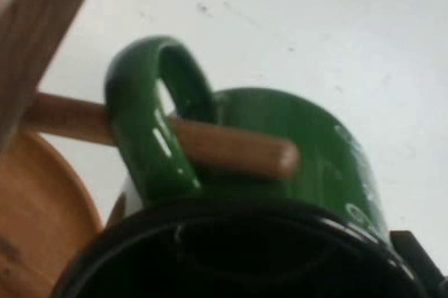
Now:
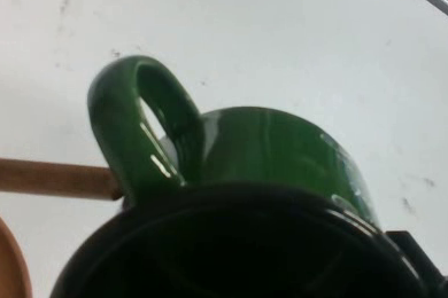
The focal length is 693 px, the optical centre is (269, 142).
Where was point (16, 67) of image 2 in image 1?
[99, 13]
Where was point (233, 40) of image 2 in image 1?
[324, 7]
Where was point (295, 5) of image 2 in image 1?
out of view
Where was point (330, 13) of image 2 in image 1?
out of view
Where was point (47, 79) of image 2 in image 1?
[131, 30]
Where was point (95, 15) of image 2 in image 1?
out of view
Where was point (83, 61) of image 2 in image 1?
[168, 14]
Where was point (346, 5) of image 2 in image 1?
out of view
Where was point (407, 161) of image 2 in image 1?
out of view
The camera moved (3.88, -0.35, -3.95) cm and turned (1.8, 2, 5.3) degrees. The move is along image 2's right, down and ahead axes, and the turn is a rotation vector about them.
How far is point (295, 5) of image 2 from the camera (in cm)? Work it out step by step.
Same point in image 1: out of view, so can't triangulate
Depth ≈ 57.7 cm
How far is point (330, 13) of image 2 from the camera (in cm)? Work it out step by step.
Same point in image 1: out of view, so can't triangulate
Depth ≈ 59.5 cm
